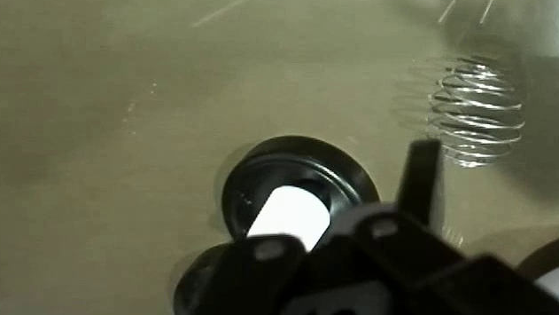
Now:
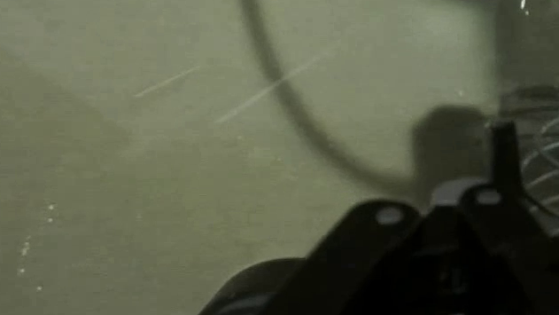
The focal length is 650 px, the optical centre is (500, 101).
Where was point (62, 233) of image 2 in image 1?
[157, 103]
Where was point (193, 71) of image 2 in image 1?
[262, 23]
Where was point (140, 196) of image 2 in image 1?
[213, 88]
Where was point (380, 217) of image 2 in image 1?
on the gripper
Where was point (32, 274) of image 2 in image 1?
[130, 125]
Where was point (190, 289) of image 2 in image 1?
[233, 147]
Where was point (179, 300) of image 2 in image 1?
[224, 153]
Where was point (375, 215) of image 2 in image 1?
on the gripper
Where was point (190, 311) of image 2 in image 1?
[230, 161]
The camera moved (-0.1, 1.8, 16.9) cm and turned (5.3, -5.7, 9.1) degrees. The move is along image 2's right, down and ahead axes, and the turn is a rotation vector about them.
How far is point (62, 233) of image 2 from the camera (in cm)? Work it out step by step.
Match in image 1: (157, 103)
Lens distortion: small
Without the rotation = (157, 103) rotated by (-5.3, 5.7, -9.1) degrees = (242, 209)
Parallax in x = 242 - 62 = 180 px
Pixels from centre = 242 - 500 = -258 px
Depth = (focal length · move right - pixels from centre · move ahead) / parallax = (650 · (-0.1) - (-258) · 16.9) / 180 = (-65 - (-4360.2)) / 180 = 4295.2 / 180 = 23.9 cm
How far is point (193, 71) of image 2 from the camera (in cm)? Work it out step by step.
Match in image 1: (262, 23)
Lens distortion: small
Without the rotation = (262, 23) rotated by (-5.3, 5.7, -9.1) degrees = (329, 117)
Parallax in x = 329 - 193 = 136 px
Pixels from centre = 329 - 500 = -171 px
Depth = (focal length · move right - pixels from centre · move ahead) / parallax = (650 · (-0.1) - (-171) · 16.9) / 136 = (-65 - (-2889.9)) / 136 = 2824.9 / 136 = 20.8 cm
